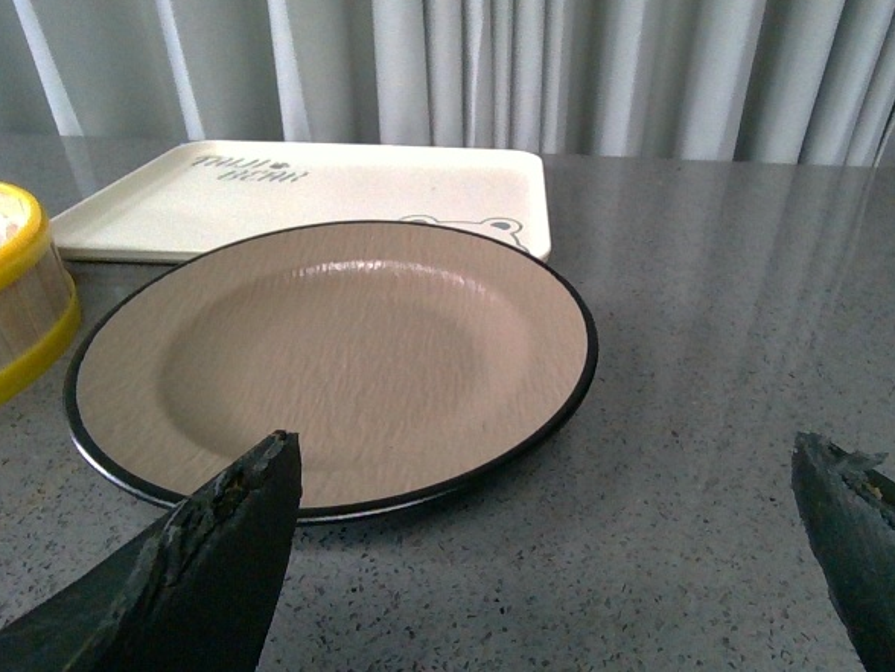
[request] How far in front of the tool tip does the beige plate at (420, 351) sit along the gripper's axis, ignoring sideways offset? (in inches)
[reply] approximately 7.0 inches
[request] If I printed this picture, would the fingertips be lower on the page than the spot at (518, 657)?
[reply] no
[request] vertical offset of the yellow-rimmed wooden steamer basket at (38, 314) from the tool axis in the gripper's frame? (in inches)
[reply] 3.5 inches down
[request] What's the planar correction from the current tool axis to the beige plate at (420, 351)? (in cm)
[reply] 4.0 centimeters to the left; 9.9 centimeters down
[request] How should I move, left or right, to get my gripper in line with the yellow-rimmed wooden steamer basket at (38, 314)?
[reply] left
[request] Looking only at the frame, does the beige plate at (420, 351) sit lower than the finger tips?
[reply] no
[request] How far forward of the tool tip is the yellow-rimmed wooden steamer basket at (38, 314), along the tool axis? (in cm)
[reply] approximately 19.9 centimeters
